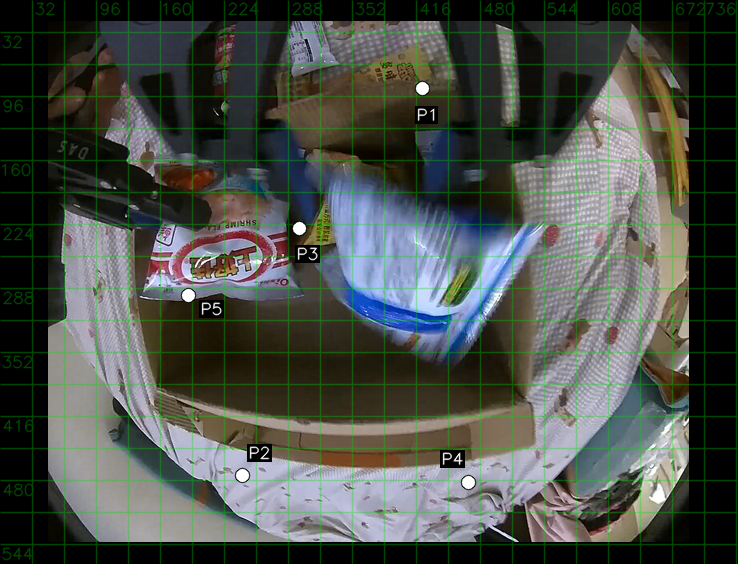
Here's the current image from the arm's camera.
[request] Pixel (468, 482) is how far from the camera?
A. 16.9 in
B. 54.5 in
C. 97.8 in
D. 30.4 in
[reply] A.
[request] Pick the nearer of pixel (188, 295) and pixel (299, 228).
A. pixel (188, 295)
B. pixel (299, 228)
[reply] A.
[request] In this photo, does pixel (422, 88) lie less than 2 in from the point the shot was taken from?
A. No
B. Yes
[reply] A.
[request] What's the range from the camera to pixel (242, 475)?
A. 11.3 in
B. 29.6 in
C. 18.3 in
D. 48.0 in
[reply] C.
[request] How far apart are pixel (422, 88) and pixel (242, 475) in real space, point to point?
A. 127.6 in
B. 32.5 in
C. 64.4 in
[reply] B.
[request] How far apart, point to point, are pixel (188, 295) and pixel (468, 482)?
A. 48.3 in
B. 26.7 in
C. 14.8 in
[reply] B.
